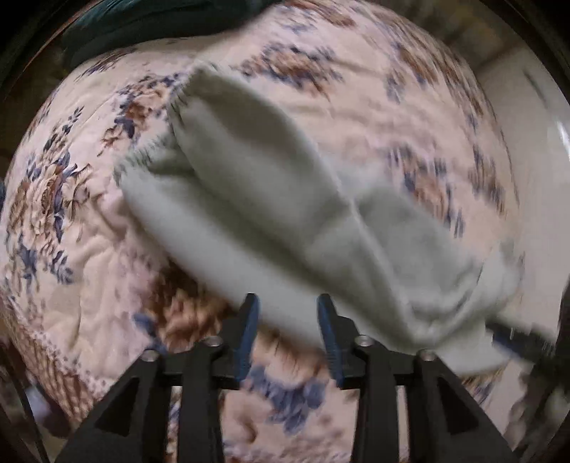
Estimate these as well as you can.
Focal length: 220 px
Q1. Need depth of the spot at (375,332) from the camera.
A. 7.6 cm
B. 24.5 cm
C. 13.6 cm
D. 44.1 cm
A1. B.

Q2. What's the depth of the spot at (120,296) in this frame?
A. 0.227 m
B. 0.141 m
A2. A.

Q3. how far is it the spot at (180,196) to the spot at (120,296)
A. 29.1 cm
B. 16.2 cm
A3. B.

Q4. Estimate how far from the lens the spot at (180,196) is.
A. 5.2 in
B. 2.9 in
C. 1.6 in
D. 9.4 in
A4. D.

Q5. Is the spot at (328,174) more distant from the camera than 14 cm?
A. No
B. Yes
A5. B.

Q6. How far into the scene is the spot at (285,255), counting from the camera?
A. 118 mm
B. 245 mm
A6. B.

